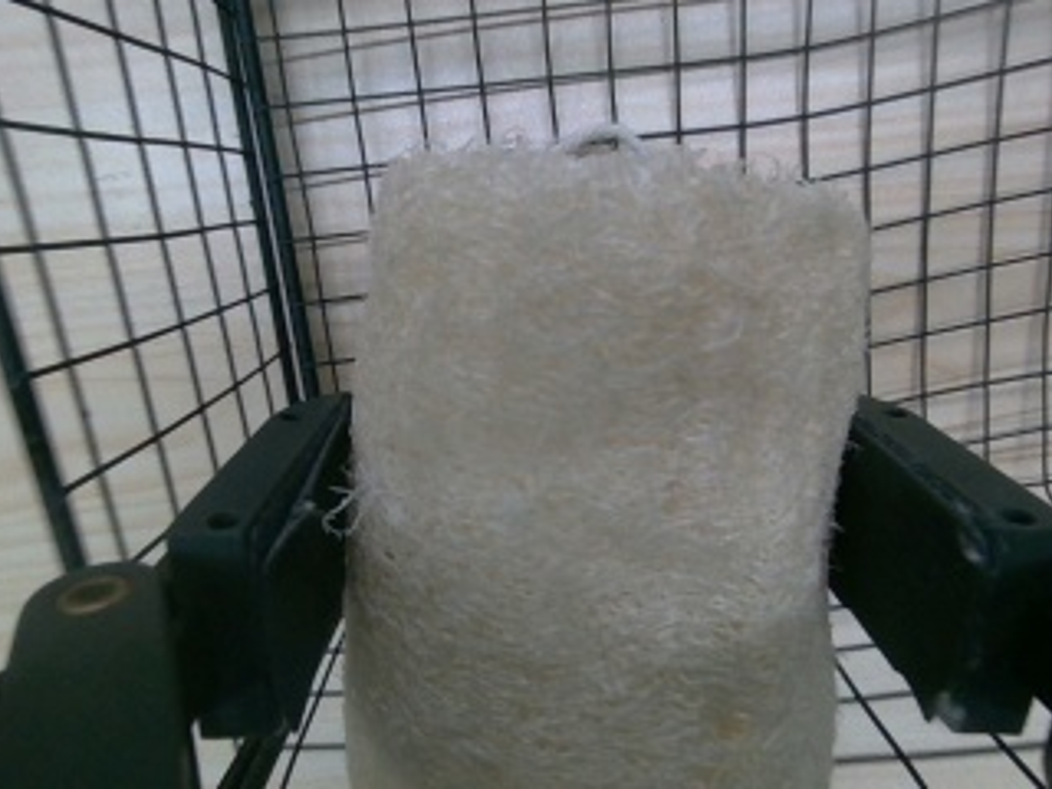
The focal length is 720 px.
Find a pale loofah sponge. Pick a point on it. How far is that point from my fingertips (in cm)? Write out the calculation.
Where the fingertips would meet: pixel (577, 442), depth: about 11.4 cm
Pale loofah sponge: pixel (599, 478), depth: about 7.2 cm
Forward = object depth - fingertip depth = 7.2 - 11.4 = -4.2 cm
Right of the fingertips: about -0.1 cm
Down from the fingertips: about 0.1 cm
Total distance = sqrt(forward^2 + right^2 + down^2) = sqrt((-4.2)^2 + (-0.1)^2 + 0.1^2) = 4.2 cm
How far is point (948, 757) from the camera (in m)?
0.183
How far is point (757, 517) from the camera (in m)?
0.074
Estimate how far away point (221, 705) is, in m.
0.068
